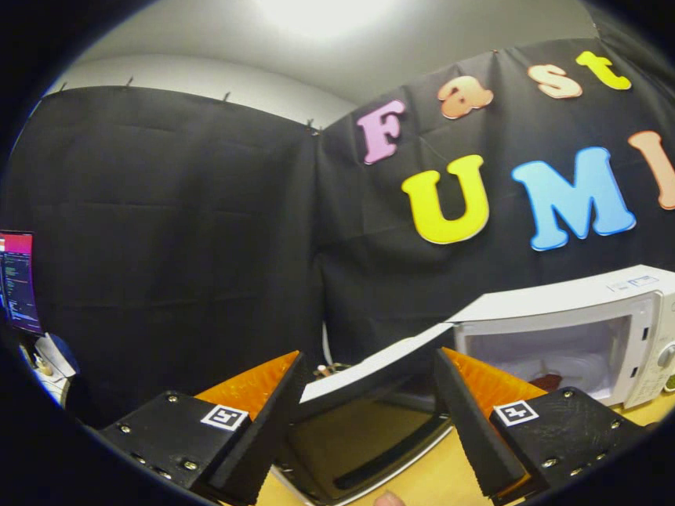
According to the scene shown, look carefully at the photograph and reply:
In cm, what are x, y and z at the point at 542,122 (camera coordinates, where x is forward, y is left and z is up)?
(52.5, -64.5, 49.8)

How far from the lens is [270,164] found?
3.755 feet

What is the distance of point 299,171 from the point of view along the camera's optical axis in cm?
123.1

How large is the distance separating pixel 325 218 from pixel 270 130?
63.9cm

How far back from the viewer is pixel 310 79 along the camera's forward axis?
1.951 m

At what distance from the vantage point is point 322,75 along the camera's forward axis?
6.278ft

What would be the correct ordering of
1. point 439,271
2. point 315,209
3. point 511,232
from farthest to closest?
point 315,209, point 439,271, point 511,232

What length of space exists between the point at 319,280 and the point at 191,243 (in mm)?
572

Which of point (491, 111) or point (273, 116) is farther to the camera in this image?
point (273, 116)

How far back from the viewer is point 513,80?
576 millimetres

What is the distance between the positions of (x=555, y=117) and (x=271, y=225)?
47.12 inches

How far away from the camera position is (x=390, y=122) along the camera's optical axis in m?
1.009

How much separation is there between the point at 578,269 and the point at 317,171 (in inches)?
48.40

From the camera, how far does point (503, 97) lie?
621 mm

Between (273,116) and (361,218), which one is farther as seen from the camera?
(273,116)

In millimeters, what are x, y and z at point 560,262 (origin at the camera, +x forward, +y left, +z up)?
(511, -606, -32)

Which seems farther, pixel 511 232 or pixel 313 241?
pixel 313 241

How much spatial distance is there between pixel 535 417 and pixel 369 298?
3.140 ft

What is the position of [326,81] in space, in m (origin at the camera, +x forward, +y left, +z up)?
(1.998, 0.182, 1.939)

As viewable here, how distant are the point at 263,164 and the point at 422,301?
3.193 feet

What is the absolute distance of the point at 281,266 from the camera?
105.1cm

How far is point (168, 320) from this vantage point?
0.736 m

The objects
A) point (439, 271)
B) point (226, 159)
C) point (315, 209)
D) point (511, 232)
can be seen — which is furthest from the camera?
point (315, 209)
